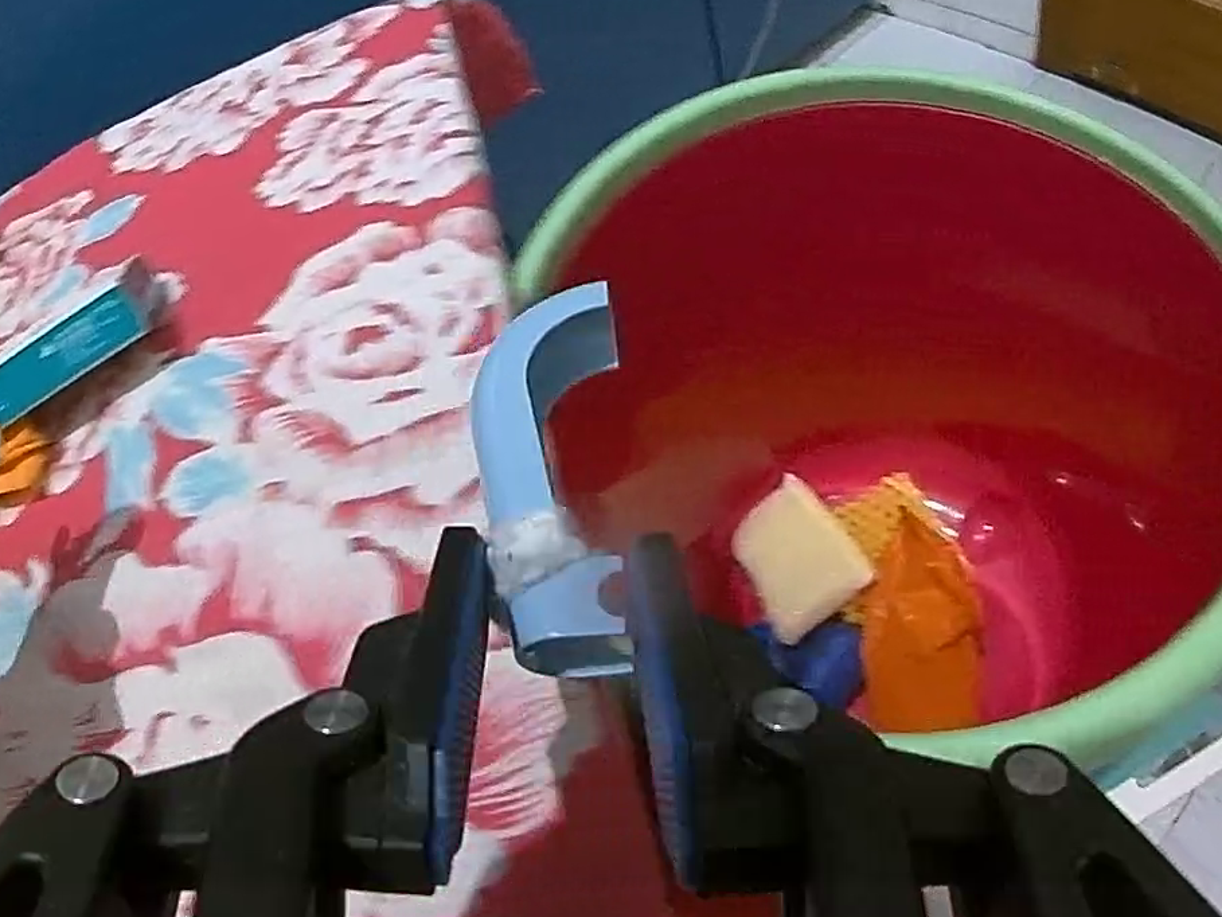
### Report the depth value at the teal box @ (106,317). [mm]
The camera is 237 millimetres from the teal box @ (106,317).

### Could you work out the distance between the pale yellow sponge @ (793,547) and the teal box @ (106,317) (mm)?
That's roughly 324 millimetres.

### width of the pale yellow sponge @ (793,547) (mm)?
53 millimetres wide.

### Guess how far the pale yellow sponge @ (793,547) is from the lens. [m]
0.393 metres, roughly.

